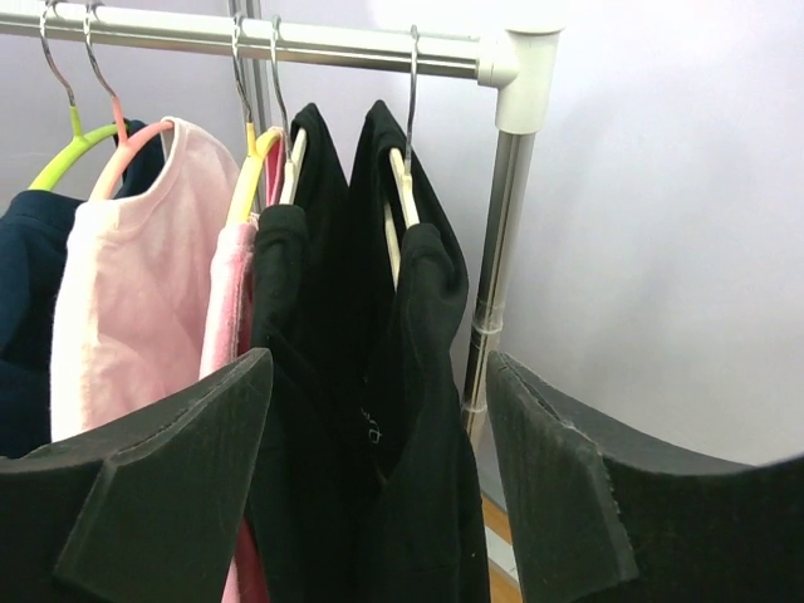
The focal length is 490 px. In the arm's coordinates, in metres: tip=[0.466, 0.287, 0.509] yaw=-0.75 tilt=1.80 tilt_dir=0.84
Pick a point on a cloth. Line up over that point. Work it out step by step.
Cloth: pixel (38, 220)
Going straight down, the gripper lands at: (365, 540)
Error right in the image ≈ -0.189 m
Error up in the image ≈ 0.130 m
Image right, in the arm's axes = (cos(yaw), sin(yaw)) = (cos(-0.75), sin(-0.75)) = (0.732, -0.682)
Image up, in the arm's axes = (-sin(yaw), cos(yaw)) = (0.682, 0.732)
Move = error right × image right + error up × image up = -0.189 × (0.732, -0.682) + 0.130 × (0.682, 0.732) = (-0.050, 0.224) m
New position = tip + move = (0.466, 0.287) + (-0.050, 0.224) = (0.416, 0.511) m
Distance to move = √((-0.050)² + 0.224²) = 0.230 m
Lined up before the move (within 0.02 m)? 0.230 ≥ 0.02, so no
